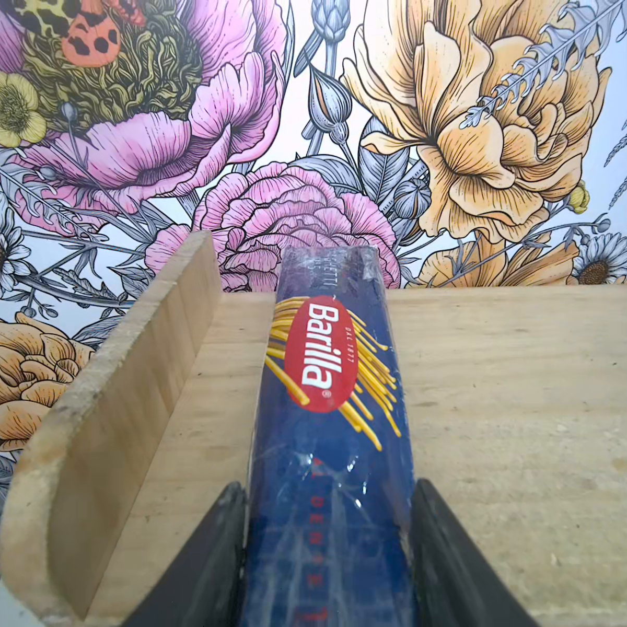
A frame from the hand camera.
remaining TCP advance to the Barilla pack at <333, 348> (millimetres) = 62
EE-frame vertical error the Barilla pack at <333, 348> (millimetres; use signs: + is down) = -5
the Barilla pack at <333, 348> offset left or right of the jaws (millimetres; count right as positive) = +3
